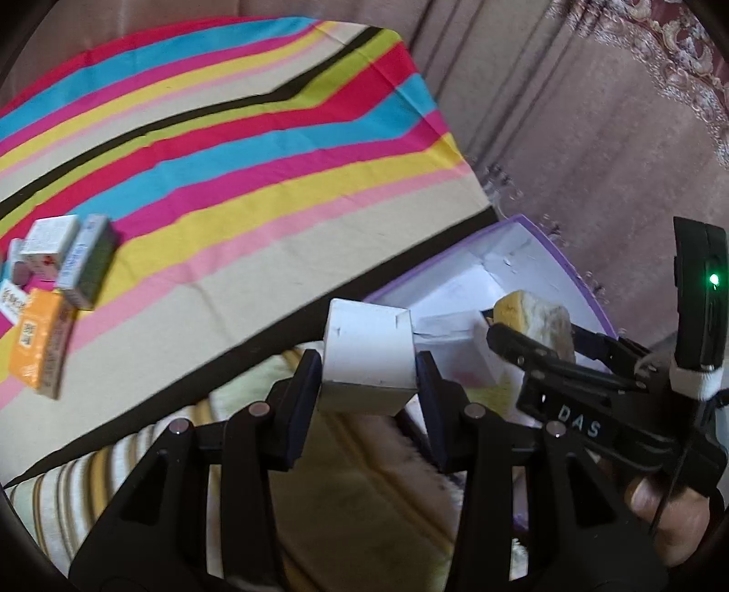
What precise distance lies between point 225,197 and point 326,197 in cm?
9.7

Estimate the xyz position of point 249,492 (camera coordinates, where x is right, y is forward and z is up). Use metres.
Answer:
(-0.026, 0.046, -0.046)

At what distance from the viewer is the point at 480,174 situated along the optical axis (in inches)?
37.14

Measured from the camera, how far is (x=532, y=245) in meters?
0.356

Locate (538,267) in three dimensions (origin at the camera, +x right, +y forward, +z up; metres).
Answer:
(0.250, 0.361, 0.027)

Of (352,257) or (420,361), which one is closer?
(420,361)

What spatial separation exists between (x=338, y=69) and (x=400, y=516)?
528 mm

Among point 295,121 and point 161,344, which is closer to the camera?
point 161,344

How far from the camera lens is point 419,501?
0.108 m

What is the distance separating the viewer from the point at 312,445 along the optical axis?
4.46 inches

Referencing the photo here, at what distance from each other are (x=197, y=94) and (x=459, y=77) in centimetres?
64.4

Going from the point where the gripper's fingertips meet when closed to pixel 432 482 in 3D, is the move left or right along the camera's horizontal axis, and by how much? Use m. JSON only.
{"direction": "right", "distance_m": 0.036}

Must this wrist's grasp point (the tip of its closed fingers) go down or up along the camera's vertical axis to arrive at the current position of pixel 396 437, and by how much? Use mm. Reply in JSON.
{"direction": "down", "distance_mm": 53}

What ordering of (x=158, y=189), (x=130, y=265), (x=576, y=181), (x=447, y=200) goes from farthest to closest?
(x=576, y=181) → (x=447, y=200) → (x=158, y=189) → (x=130, y=265)

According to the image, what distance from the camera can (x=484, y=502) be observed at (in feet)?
0.141

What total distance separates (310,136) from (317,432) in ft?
1.091

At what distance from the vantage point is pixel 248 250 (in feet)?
0.665

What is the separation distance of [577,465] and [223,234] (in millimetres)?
250

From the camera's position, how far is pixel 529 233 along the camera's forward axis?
350mm

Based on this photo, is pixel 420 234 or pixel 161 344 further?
pixel 420 234

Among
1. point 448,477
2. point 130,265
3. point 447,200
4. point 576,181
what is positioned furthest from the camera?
point 576,181

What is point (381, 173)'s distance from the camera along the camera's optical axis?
311mm

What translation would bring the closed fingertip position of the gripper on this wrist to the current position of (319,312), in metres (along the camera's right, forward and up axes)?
(-0.034, 0.063, 0.016)

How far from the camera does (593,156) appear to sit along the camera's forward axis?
1.947 ft

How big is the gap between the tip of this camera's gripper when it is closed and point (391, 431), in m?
0.054

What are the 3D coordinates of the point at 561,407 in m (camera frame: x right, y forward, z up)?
(0.081, 0.090, -0.051)

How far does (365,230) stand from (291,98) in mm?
318
